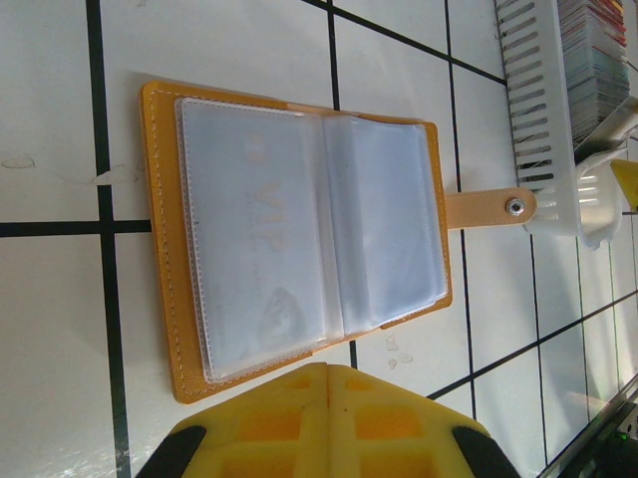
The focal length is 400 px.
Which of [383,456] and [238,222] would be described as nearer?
[383,456]

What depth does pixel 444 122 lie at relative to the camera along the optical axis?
237 mm

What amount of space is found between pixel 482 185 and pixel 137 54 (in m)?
0.218

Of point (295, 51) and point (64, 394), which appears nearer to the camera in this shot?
point (64, 394)

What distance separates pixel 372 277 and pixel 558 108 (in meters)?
0.187

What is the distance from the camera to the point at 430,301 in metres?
0.206

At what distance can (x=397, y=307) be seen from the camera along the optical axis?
190mm

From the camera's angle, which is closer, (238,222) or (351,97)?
(238,222)

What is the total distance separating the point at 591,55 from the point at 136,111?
0.888ft

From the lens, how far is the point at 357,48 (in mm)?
193

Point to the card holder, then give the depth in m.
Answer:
[299, 239], 0.156 m

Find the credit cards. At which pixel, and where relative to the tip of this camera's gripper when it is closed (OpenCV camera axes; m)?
(593, 60), offset (0.173, -0.149, 0.153)

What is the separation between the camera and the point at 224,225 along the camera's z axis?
0.137 m

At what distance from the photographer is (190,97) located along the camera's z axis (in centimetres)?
13.4

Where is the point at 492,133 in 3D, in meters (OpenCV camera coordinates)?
(0.123, -0.075, 0.274)

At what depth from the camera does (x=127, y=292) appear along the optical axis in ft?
0.404

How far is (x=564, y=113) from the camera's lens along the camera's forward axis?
0.836 ft

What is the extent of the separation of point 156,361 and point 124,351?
0.011 meters

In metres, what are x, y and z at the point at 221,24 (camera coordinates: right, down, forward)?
(-0.036, -0.082, 0.147)
